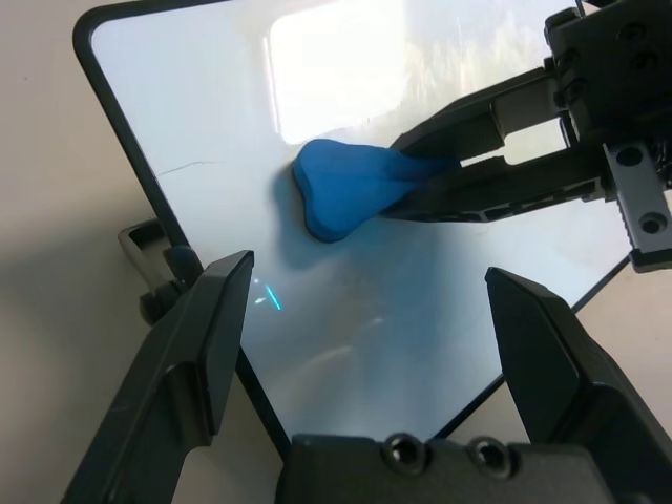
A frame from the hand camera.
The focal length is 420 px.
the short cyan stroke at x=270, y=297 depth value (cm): 15.1
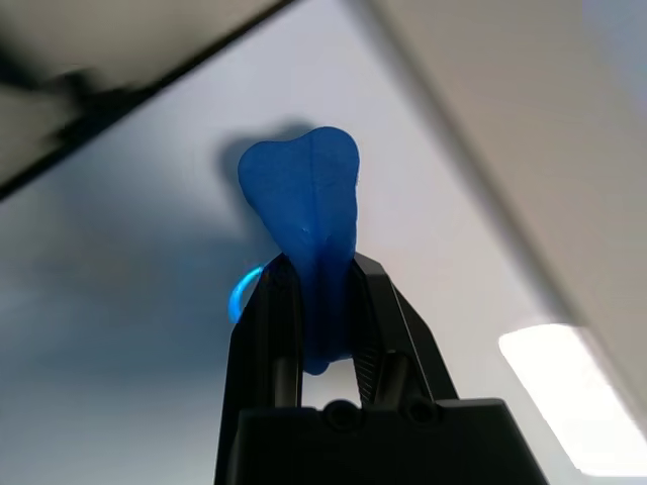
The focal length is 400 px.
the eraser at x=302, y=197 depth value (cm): 12.4
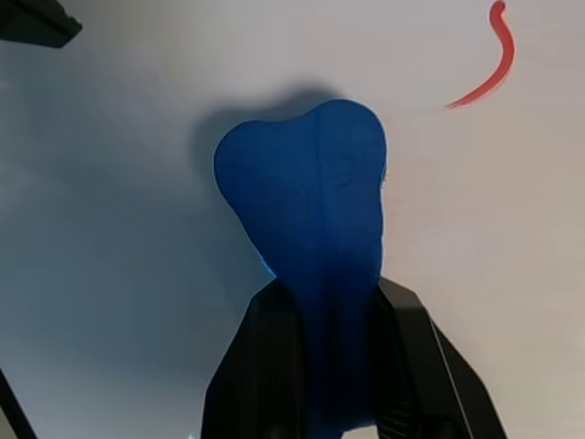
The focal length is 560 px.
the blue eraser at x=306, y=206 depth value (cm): 12.7
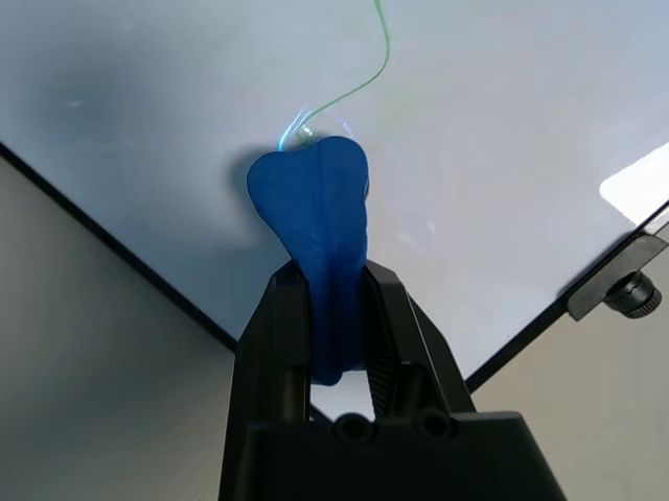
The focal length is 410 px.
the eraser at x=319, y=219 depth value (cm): 12.7
